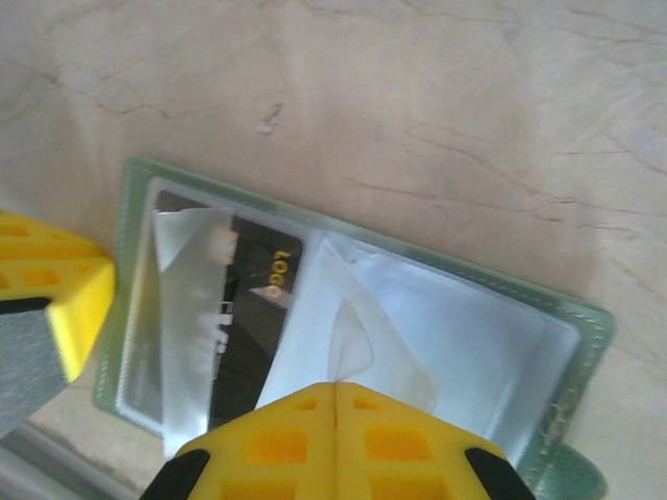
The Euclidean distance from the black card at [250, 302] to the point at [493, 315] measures 0.077 m.
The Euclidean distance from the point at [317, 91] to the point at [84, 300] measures 0.098 m.
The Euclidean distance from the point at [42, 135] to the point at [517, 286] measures 0.179 m.
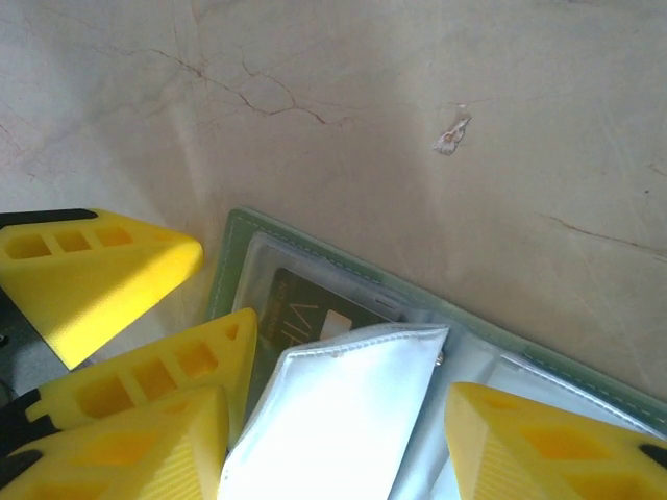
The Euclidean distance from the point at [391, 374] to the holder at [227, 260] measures 0.076 m.
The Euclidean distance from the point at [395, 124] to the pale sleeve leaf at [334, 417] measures 0.078 m.
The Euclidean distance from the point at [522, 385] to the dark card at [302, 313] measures 0.069 m.
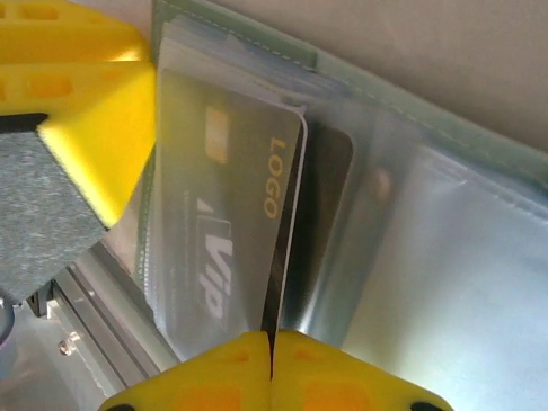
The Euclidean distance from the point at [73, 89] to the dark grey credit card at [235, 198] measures 0.043 m.
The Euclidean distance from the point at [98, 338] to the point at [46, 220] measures 0.167 m.
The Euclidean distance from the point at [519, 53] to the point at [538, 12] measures 0.006 m.
